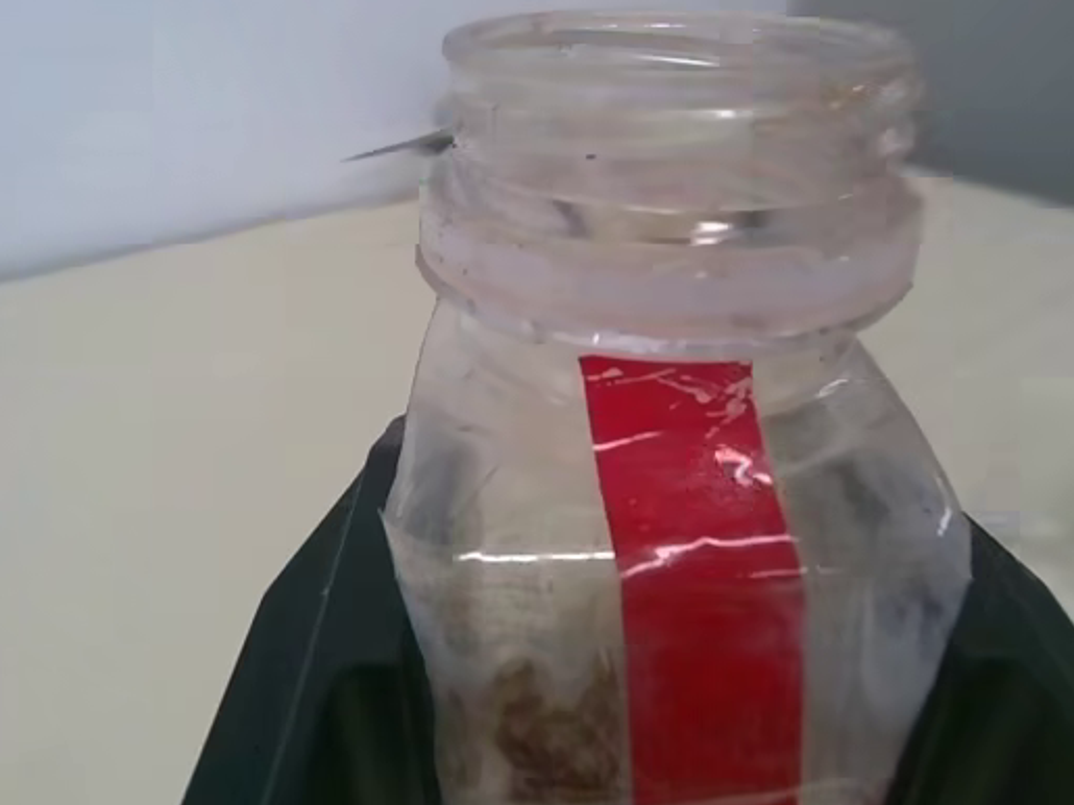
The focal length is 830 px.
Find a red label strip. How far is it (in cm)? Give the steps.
Position in the image: (703, 543)
Edge pixels: (622, 608), (802, 587)
Span in pixels = √((802 - 622)² + (608 - 587)²) = 181 px
Actual span ≈ 1.3 cm
Distance = focal length × actual span / span in pixels = 830 × 1.3 / 181 = 6.0 cm
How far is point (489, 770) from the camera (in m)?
0.06
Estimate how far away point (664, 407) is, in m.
0.07
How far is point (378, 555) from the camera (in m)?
0.07
